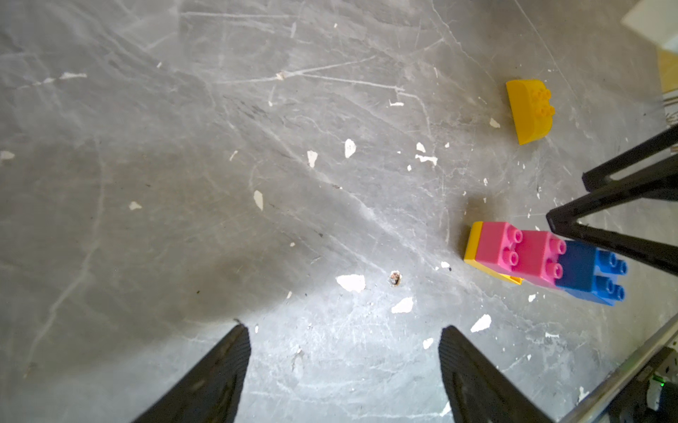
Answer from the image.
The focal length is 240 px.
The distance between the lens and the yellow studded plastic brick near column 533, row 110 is 23.3 centimetres.
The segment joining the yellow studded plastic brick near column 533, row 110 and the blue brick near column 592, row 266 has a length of 15.2 centimetres.
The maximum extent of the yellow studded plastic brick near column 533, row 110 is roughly 5.6 centimetres.
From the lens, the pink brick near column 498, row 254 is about 17.6 centimetres away.
